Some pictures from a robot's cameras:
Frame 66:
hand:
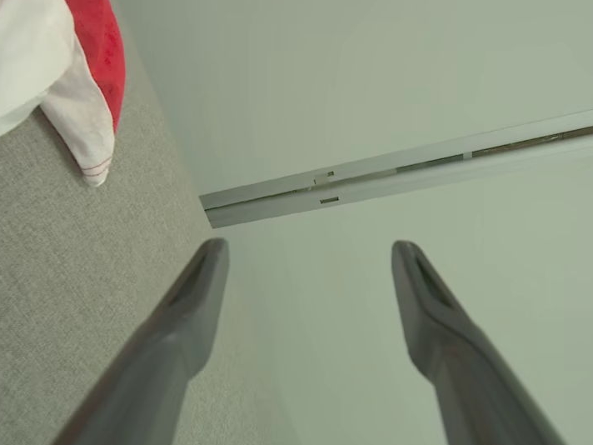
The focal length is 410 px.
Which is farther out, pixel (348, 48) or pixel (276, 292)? pixel (276, 292)
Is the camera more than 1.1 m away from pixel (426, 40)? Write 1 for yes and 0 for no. 0
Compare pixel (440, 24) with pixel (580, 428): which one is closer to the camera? pixel (440, 24)
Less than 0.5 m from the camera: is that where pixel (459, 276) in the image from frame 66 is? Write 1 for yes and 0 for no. 0
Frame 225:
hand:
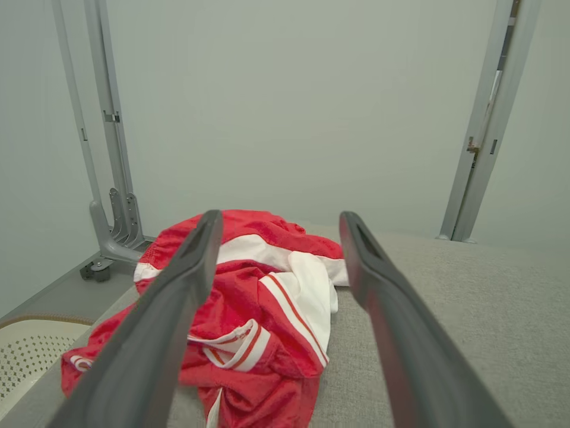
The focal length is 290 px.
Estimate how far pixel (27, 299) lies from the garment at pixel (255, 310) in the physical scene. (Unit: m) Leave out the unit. 0.769
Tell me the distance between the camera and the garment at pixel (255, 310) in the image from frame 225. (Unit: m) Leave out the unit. 0.242
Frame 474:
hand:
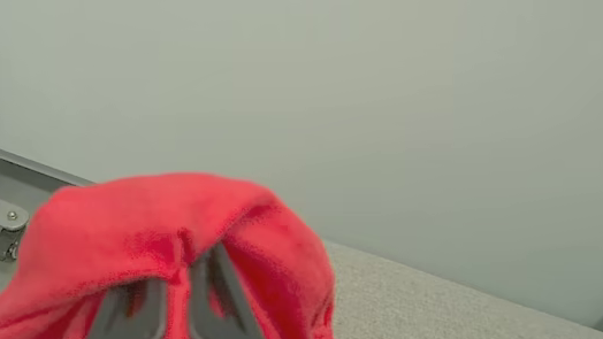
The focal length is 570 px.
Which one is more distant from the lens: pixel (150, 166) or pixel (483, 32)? pixel (150, 166)
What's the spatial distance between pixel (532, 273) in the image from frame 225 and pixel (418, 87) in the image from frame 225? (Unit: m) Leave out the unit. 0.452
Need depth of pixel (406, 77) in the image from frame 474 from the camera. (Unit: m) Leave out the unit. 0.669
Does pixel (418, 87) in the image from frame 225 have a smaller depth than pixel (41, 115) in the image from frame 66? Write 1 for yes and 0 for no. 0
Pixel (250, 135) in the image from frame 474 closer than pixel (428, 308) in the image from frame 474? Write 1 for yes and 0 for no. 0
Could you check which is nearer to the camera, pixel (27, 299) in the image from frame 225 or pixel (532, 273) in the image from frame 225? pixel (532, 273) in the image from frame 225
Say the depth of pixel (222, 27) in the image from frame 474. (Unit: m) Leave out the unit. 0.675
